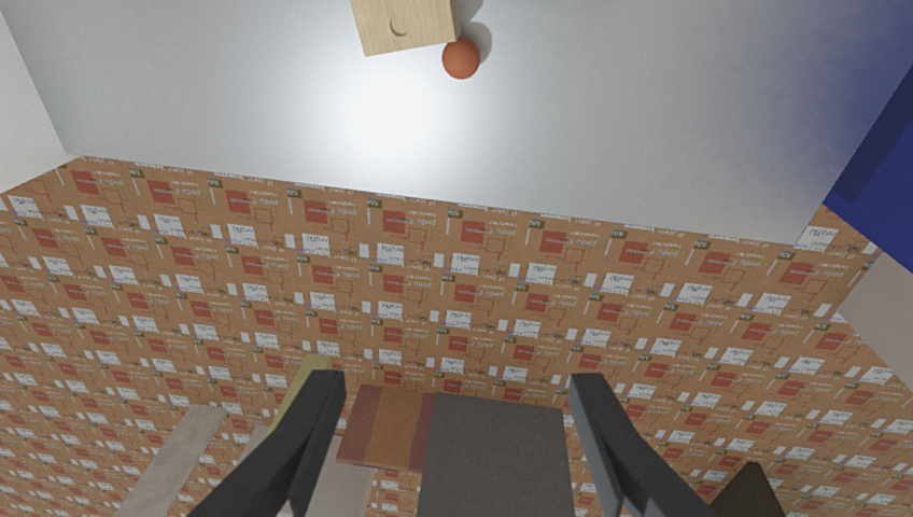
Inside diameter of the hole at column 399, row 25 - 0.018 meters
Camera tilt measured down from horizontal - 55°
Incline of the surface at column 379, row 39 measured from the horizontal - 0°
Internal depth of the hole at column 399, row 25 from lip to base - 0.004 meters
